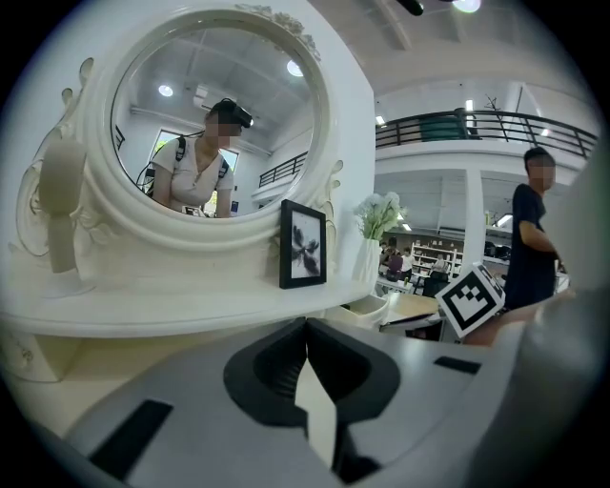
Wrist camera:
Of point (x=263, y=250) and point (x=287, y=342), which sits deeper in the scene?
point (x=263, y=250)
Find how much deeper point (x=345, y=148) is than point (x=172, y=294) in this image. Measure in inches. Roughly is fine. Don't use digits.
eleven inches
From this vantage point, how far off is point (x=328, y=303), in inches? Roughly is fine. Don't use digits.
eight inches
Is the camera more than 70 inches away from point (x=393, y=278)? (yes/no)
yes
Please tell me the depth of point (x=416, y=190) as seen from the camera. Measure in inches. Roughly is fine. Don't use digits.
one hundred eight inches
